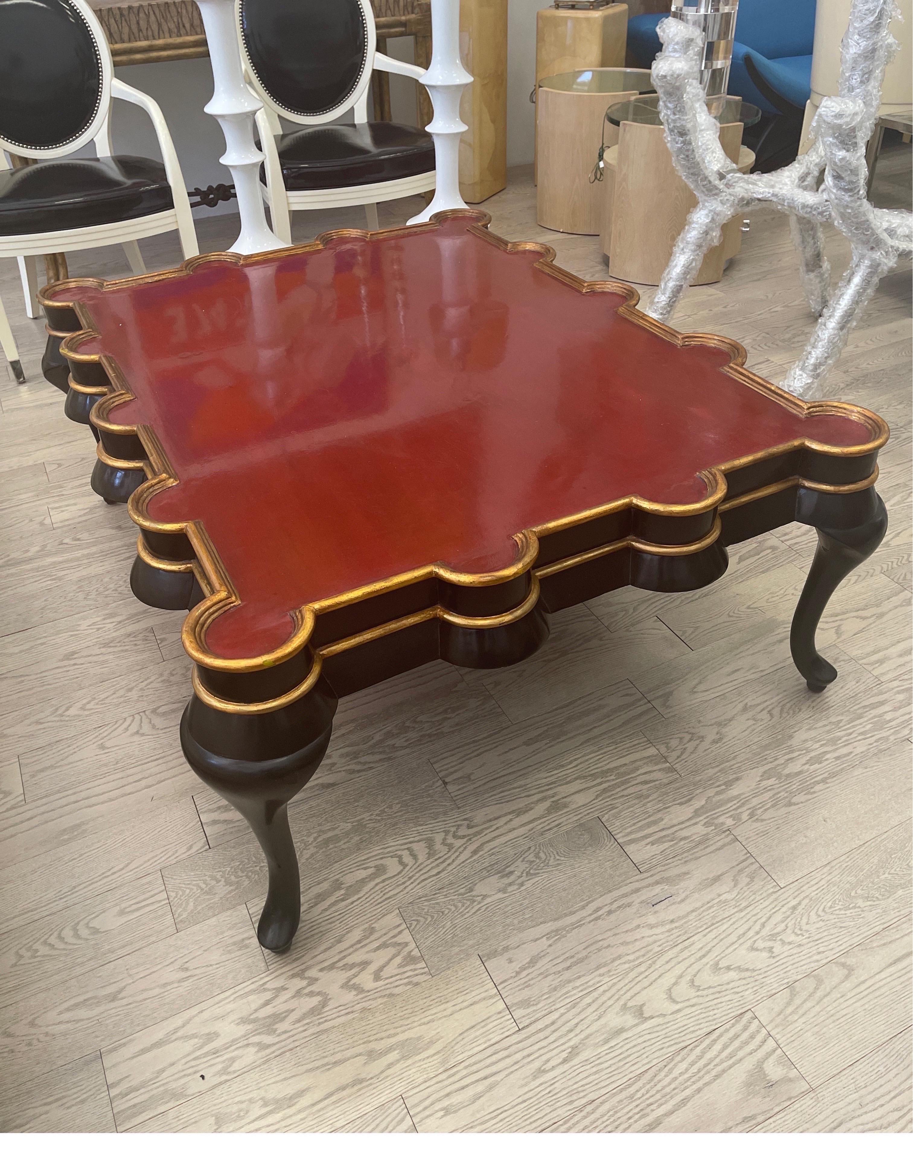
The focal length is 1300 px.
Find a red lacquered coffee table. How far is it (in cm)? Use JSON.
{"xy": [421, 473], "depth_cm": 209.1}
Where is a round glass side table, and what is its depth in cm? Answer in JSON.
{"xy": [658, 191], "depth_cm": 358.4}
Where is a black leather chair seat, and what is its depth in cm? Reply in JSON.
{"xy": [353, 154], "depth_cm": 339.8}
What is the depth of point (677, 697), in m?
2.390
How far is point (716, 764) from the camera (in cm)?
227.2
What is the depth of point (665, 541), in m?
2.025
